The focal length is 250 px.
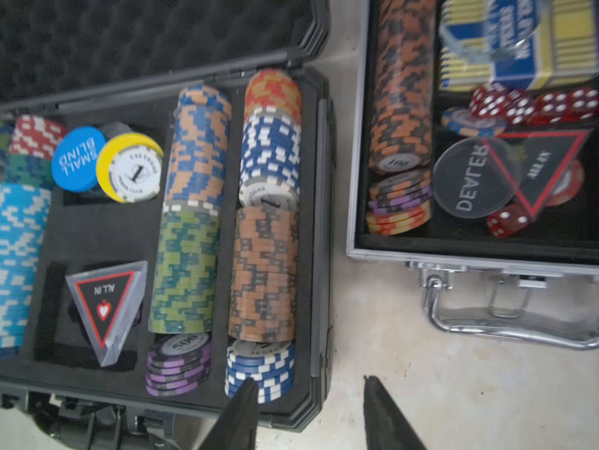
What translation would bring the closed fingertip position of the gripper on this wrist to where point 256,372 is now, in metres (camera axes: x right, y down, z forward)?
(-0.028, 0.017, 0.035)

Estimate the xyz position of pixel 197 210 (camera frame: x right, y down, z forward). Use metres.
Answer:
(-0.063, -0.008, 0.162)

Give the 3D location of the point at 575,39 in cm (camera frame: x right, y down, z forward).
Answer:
(17.4, -10.9, 15.1)

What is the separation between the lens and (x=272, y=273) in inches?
5.57

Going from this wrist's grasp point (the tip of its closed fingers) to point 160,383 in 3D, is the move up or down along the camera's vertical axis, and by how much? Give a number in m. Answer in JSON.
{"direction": "down", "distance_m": 0.030}

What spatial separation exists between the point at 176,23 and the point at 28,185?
0.541 feet

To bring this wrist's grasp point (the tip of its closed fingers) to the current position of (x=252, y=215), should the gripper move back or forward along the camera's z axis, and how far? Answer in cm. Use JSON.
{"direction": "forward", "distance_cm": 5.8}

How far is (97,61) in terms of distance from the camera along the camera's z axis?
0.731 ft

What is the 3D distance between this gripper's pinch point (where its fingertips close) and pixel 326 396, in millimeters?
63

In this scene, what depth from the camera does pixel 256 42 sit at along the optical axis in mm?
187

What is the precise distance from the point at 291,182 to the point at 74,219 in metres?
0.178

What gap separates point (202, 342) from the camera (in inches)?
6.08

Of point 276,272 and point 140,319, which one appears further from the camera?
point 140,319

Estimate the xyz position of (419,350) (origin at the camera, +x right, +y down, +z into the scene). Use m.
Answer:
(0.082, 0.080, 0.164)

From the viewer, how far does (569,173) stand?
145mm

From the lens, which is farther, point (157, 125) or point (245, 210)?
point (157, 125)

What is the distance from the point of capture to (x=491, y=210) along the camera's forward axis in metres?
0.152

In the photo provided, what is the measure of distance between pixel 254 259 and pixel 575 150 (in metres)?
0.200

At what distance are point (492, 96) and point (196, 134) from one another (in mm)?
193

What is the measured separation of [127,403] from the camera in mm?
156

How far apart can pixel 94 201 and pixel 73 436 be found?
0.161 meters

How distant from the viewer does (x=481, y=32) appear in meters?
0.166

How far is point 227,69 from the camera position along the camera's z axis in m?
0.190

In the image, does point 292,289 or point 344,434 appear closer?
point 292,289

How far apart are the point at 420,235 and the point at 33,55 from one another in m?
0.346
